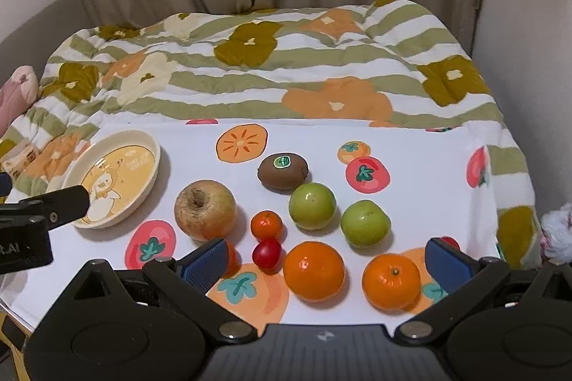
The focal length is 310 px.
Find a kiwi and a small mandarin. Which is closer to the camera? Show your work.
Kiwi: at (283, 172), depth ≈ 37.7 cm
Small mandarin: at (267, 225), depth ≈ 33.4 cm
Comparison: 33.4 < 37.7
Closer: small mandarin
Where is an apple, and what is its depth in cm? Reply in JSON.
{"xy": [205, 209], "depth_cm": 31.5}
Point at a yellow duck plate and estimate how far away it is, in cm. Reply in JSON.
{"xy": [118, 182], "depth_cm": 41.0}
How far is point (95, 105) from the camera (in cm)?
88.7
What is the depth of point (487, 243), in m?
0.280
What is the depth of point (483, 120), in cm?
66.7
